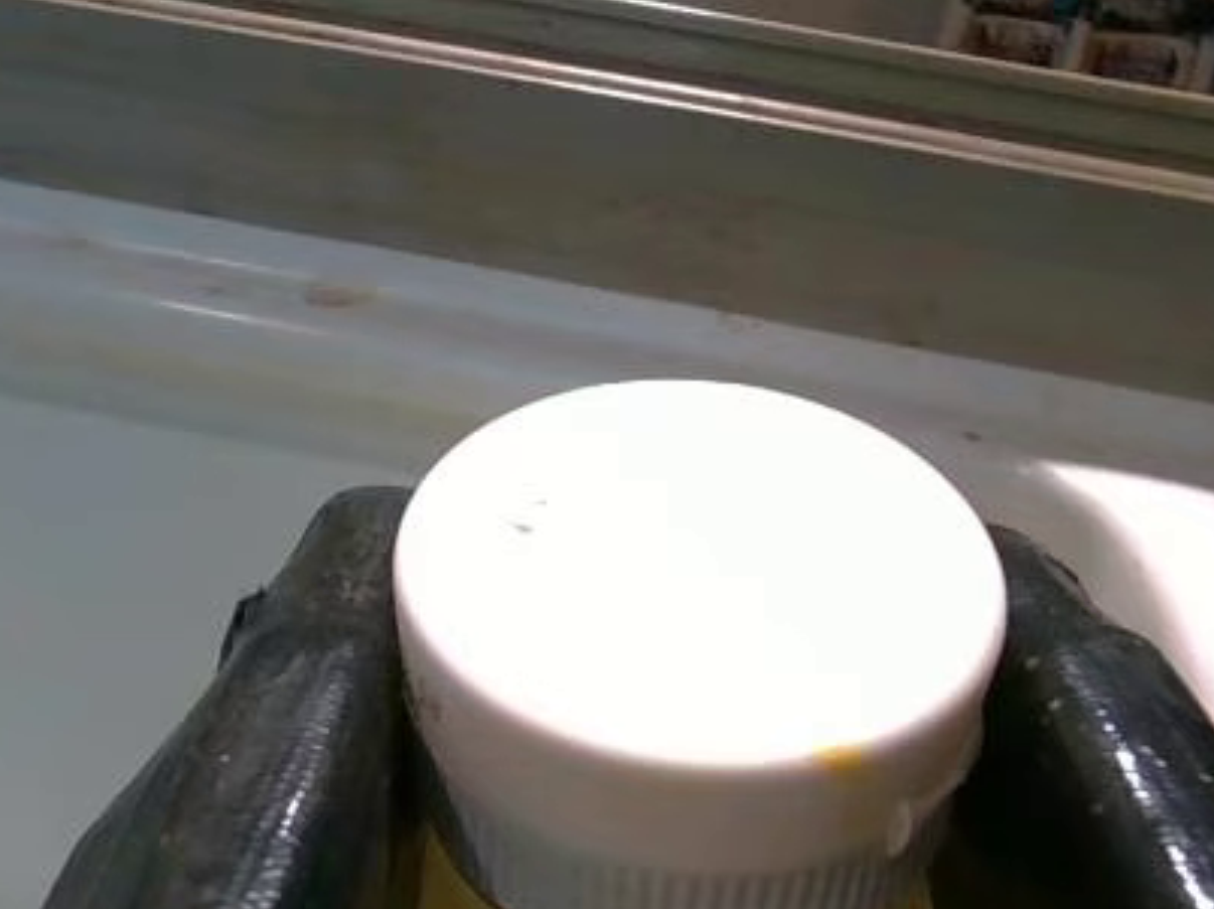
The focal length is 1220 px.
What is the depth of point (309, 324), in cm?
14.9
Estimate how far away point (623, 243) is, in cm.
14.3
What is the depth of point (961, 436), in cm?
14.2
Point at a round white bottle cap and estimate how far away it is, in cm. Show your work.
Pixel: (702, 611)
Opposite edges: (409, 674), (989, 674)
Span in pixels = 989 - 409 = 580 px
Physical span ~ 3.2 cm
Depth = focal length * physical span / span in pixels = 1220 * 3.2 / 580 = 6.7 cm
